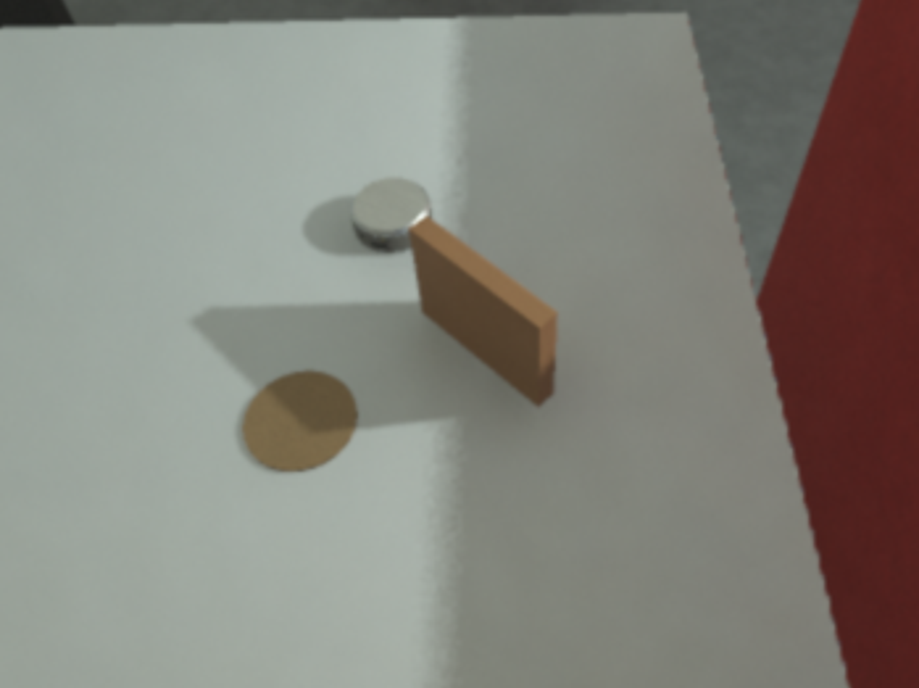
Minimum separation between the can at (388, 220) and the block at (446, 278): 73 mm
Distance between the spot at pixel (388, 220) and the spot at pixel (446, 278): 156 mm
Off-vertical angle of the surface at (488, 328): 0°
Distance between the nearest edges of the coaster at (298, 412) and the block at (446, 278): 108 mm
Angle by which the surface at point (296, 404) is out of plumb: 90°
